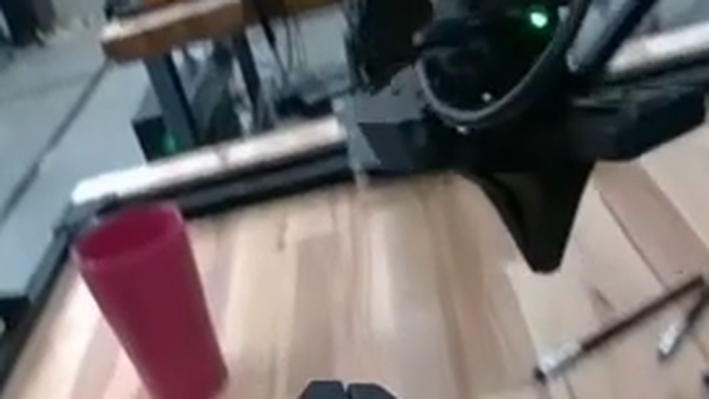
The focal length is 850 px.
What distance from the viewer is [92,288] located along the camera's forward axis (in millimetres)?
532

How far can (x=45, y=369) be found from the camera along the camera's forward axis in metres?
0.664

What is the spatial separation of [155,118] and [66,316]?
65.09 inches

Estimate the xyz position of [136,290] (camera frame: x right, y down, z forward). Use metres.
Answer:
(-0.139, 0.058, 0.525)

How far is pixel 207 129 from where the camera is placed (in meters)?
2.158

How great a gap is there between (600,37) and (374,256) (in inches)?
11.55

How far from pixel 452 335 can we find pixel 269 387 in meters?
0.130

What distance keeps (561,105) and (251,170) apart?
53.5 centimetres

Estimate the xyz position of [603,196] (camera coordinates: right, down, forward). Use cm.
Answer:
(19.6, 0.0, 70.0)

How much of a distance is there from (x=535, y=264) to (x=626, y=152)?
0.374 ft

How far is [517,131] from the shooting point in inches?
16.13

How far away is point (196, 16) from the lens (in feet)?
5.743

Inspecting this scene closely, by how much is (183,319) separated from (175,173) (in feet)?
1.357

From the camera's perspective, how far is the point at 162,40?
176.3 centimetres

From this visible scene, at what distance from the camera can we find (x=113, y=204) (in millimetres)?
902

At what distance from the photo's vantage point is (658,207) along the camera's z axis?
2.184ft

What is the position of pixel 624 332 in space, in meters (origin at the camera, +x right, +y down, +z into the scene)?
(0.168, 0.085, 0.544)

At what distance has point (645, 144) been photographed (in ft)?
1.219
